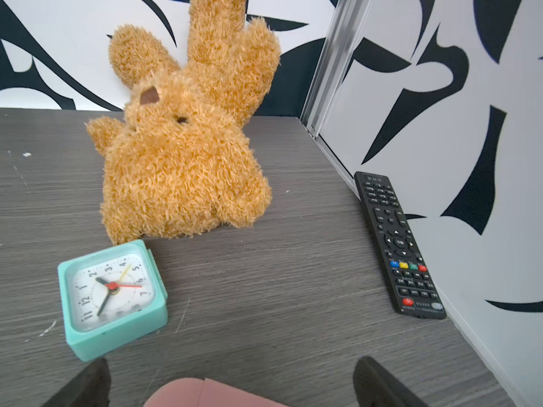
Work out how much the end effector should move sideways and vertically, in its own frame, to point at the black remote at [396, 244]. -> To center the black remote at [396, 244] on the tool axis, the gripper moves 17.0 centimetres right and 4.4 centimetres down.
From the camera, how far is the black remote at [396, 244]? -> The range from the camera to the black remote at [396, 244] is 25.8 centimetres.
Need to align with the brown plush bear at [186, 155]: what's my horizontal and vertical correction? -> In the plane at right angles to the fingers, the tool must move to align with the brown plush bear at [186, 155] by 3.2 centimetres left and 4.9 centimetres up.
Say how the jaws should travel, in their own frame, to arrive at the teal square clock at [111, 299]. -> Measured from the fingertips in gripper coordinates, the teal square clock at [111, 299] lies 8.0 centimetres left, 2.7 centimetres down and 6.7 centimetres forward.
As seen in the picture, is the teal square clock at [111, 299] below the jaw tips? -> No.
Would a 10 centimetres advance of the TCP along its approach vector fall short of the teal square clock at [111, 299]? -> No
